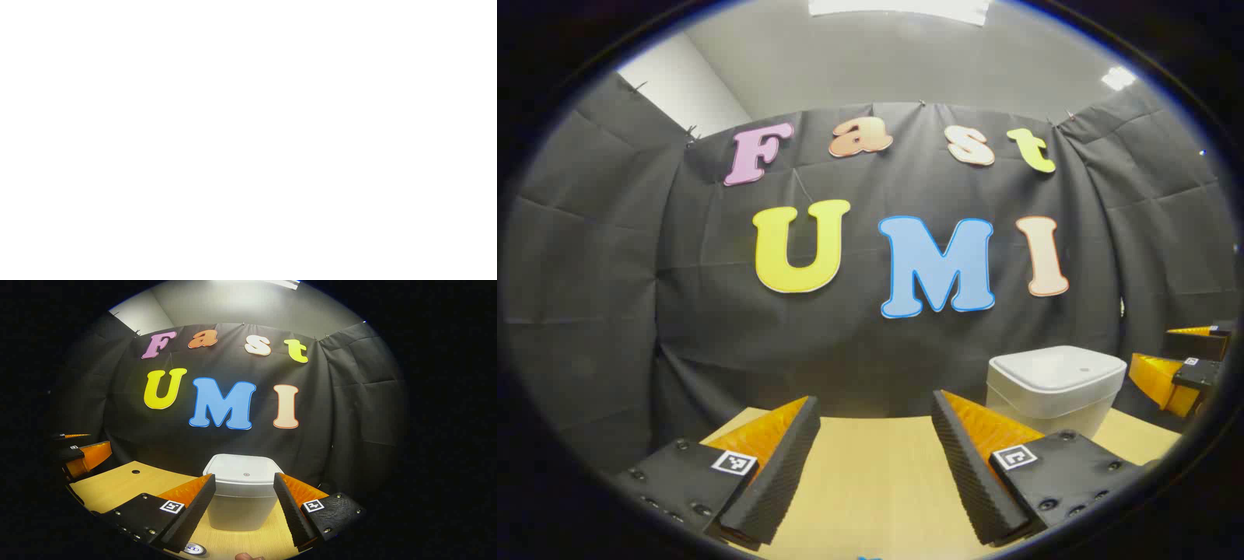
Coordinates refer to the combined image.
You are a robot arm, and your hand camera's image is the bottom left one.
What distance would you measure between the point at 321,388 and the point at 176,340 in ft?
3.633

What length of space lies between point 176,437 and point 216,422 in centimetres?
26.0

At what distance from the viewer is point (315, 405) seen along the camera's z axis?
27.90 inches

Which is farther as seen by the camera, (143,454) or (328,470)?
(328,470)

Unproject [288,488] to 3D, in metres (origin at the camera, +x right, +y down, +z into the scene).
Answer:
(0.044, 0.076, 0.106)

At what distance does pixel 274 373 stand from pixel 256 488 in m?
0.695

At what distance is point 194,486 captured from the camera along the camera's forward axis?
0.355 feet

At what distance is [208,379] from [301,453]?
2.484ft

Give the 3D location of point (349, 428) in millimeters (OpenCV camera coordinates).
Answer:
(662, 36, 582)

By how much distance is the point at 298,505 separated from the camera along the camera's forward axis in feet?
0.237

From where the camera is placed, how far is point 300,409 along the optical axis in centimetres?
70.9

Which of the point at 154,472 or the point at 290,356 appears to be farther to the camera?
the point at 290,356

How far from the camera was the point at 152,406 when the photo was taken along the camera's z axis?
583mm

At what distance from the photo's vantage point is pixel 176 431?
61.9 centimetres

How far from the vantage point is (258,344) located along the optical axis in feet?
2.224

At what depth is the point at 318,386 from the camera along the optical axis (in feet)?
2.319
